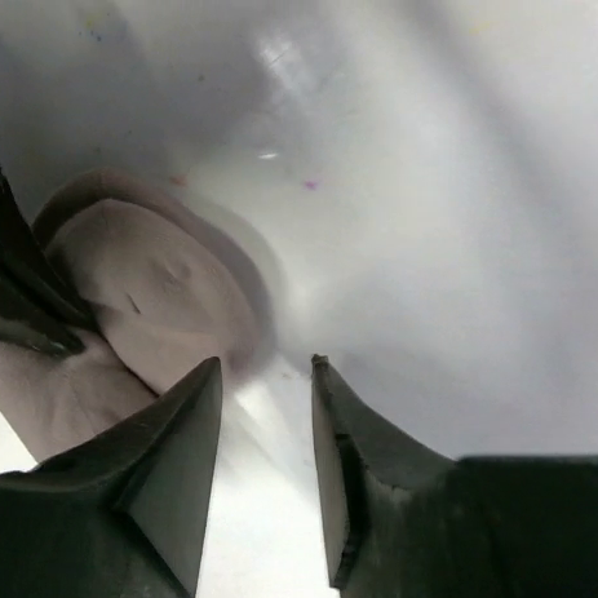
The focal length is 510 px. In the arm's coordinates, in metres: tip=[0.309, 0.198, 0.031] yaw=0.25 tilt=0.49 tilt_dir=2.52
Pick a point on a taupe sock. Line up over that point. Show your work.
Taupe sock: at (171, 309)
Spot straight below the gripper: (286, 337)
Error right in the picture ~ -0.031 m
Error up in the picture ~ 0.013 m
Picture right, in the arm's axes = (cos(yaw), sin(yaw)) = (cos(0.25), sin(0.25)) = (0.969, 0.247)
Picture up, in the arm's axes = (-sin(yaw), cos(yaw)) = (-0.247, 0.969)
Move = error right * picture right + error up * picture up = -0.031 * (0.969, 0.247) + 0.013 * (-0.247, 0.969) = (-0.033, 0.005) m
Target = tip + move = (0.309, 0.198) + (-0.033, 0.005) = (0.276, 0.203) m
Distance to move = sqrt((-0.033)**2 + 0.005**2) = 0.033 m
Lined up before moving (within 0.02 m)? 0.033 >= 0.02, so no
